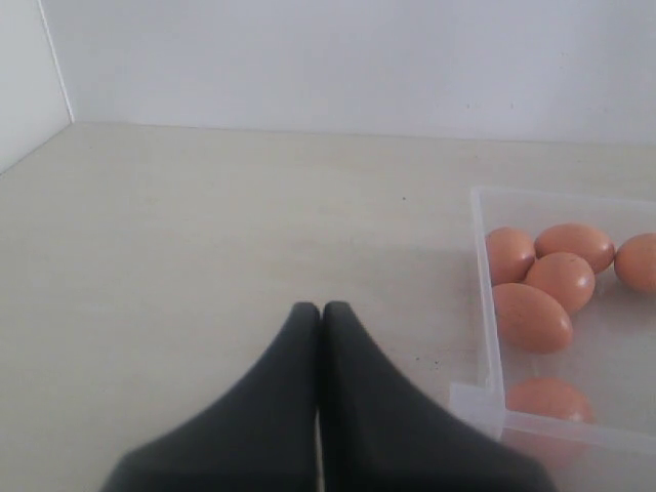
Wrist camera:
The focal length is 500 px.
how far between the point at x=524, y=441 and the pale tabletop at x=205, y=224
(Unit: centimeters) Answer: 35.8 centimeters
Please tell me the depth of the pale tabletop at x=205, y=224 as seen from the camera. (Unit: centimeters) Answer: 50.6 centimeters
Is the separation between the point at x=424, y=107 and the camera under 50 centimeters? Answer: no
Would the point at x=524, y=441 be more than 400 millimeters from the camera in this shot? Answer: no
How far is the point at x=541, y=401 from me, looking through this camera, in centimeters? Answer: 28.6 centimeters
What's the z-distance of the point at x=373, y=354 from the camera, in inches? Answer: 3.6 inches
